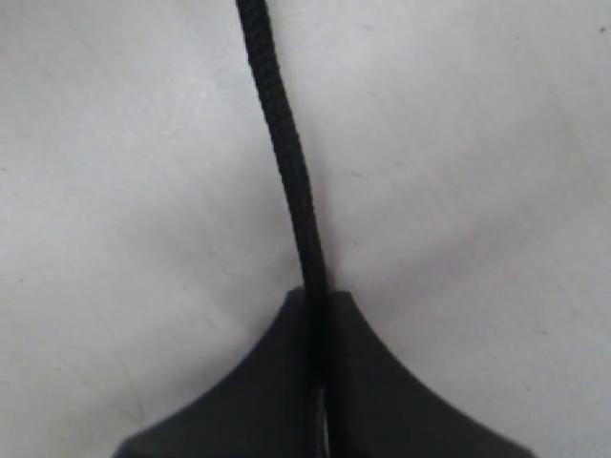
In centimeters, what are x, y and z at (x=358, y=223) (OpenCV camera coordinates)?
(1.3, 0.3, 11.2)

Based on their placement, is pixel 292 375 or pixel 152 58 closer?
pixel 292 375

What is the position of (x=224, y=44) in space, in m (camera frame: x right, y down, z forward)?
(-0.018, -0.037, 0.105)

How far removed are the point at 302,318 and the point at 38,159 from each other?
0.07m

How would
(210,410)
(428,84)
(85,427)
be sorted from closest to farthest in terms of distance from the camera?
1. (210,410)
2. (428,84)
3. (85,427)

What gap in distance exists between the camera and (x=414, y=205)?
111 mm

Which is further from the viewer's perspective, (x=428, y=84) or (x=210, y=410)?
(x=428, y=84)

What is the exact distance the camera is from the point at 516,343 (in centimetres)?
11.7

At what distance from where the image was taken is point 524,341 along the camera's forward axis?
11.7 cm

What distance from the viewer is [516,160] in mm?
107

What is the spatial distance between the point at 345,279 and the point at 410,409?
50 mm

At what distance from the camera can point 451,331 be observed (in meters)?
0.12

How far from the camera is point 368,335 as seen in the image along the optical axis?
9.4cm

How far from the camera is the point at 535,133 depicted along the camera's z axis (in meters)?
0.11

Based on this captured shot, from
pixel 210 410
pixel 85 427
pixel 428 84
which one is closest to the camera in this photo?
pixel 210 410

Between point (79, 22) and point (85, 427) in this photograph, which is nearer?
point (79, 22)

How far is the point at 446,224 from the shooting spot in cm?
11.1

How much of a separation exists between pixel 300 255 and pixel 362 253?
15 millimetres

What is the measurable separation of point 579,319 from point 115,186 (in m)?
0.12

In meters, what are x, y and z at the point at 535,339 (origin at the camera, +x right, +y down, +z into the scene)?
(0.057, 0.032, 0.117)

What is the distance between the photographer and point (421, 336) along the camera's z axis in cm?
11.8

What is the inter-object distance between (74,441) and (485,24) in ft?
0.48

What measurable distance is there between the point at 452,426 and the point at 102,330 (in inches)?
3.67
